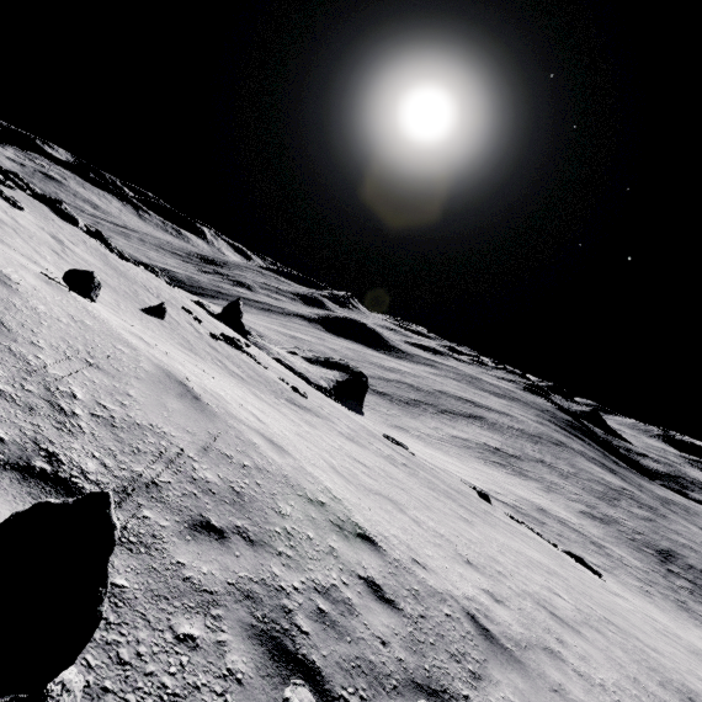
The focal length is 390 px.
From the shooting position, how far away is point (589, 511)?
45.6m

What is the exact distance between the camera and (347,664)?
355cm

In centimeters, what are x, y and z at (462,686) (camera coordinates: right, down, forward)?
(127, 380, 440)

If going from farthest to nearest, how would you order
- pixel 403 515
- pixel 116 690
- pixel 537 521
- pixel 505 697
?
pixel 537 521
pixel 403 515
pixel 505 697
pixel 116 690

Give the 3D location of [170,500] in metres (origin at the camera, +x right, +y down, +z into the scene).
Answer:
(-1.71, 1.44, 3.81)

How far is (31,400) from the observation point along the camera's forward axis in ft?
11.9

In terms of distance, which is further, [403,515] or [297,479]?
[403,515]

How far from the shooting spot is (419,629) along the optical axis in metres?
4.79

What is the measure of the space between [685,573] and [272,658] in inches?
2098

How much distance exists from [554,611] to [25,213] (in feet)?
61.8

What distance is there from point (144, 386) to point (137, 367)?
45cm

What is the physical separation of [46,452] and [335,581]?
124 inches

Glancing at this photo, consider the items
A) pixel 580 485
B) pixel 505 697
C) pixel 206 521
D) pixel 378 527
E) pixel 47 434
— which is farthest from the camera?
pixel 580 485

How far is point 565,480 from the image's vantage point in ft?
187

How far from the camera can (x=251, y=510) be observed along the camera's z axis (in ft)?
15.0

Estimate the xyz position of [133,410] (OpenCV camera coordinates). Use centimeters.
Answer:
(-251, 71, 467)

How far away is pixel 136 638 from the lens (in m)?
2.55

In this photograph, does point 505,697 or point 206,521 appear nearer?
point 206,521

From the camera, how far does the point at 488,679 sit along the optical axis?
16.0ft

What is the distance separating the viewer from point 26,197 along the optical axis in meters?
15.4

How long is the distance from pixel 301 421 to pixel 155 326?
508 centimetres

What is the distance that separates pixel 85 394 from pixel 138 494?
55.8 inches

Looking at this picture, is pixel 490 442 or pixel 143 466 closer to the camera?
pixel 143 466
